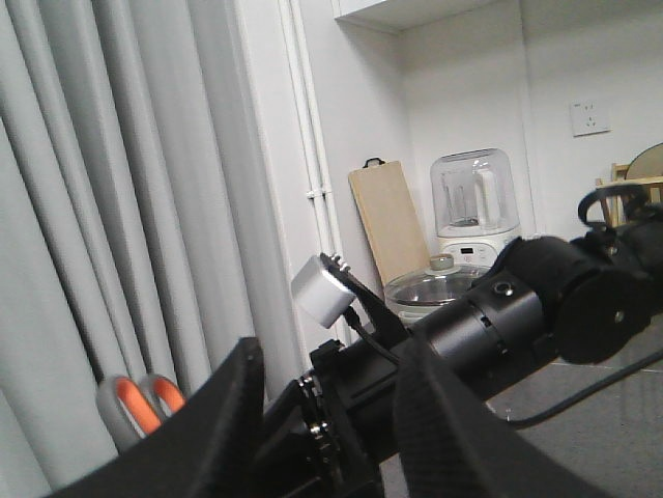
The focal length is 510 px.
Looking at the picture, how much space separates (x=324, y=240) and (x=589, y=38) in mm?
847

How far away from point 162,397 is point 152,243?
1.800 feet

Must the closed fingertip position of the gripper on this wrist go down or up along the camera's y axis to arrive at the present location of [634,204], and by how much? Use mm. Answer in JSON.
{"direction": "up", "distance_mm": 48}

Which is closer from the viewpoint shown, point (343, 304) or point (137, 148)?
point (343, 304)

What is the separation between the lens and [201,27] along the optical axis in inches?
34.48

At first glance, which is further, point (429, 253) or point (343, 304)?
point (429, 253)

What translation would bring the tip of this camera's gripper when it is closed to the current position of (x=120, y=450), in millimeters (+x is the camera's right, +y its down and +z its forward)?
(-90, 62, 105)

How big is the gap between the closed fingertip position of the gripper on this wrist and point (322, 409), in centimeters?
16.5

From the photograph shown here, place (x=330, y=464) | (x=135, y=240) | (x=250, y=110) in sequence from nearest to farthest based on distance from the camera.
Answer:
(x=330, y=464) → (x=135, y=240) → (x=250, y=110)

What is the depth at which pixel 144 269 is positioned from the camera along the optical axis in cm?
73.7

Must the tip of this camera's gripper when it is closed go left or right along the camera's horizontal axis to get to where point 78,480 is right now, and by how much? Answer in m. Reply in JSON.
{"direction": "left", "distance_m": 0.030}

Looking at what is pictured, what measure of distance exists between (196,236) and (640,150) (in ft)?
3.60

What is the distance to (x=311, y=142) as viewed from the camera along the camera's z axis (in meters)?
1.08

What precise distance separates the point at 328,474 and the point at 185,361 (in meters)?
0.58

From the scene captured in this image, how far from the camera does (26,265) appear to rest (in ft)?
2.00

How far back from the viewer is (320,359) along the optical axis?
0.29m

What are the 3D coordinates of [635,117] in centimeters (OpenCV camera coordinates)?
(74.6, -27.2, 126.9)

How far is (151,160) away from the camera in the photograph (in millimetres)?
753

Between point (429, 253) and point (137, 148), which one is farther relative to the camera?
point (429, 253)

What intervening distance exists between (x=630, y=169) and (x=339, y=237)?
71.4cm

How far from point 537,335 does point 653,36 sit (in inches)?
49.72

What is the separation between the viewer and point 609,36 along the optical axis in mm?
1265

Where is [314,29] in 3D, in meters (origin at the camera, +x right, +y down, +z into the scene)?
(-0.039, -0.439, 1.135)

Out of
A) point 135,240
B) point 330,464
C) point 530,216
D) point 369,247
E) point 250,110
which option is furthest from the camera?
point 530,216

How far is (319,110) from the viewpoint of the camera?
1.12 metres

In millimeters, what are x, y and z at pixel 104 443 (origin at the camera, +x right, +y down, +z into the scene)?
(-300, 282, 678)

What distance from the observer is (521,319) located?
274 millimetres
